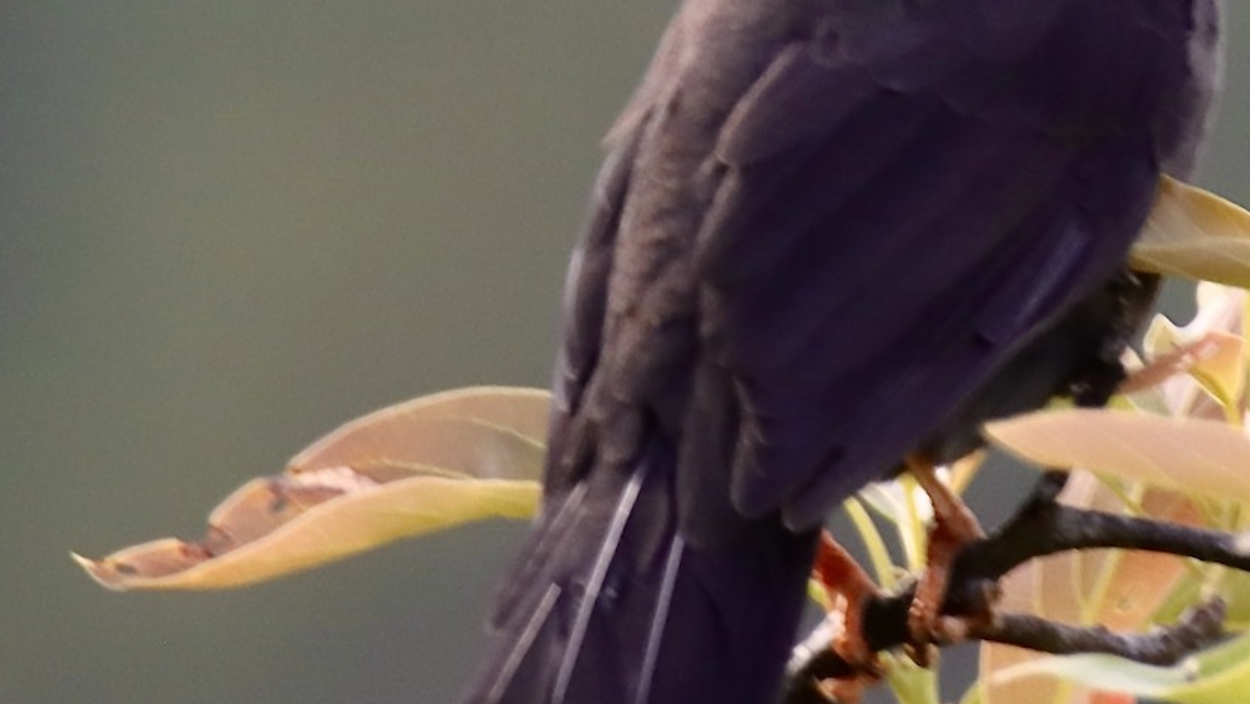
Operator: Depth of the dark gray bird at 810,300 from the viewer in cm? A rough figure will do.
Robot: 61 cm, roughly.
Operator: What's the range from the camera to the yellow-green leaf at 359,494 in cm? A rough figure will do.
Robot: It's 52 cm away.
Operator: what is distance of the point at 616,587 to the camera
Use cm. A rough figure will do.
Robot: Somewhere near 56 cm.
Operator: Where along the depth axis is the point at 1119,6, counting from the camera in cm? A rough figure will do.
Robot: Around 72 cm.
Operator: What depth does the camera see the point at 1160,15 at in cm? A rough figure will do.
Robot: It's roughly 72 cm from the lens.
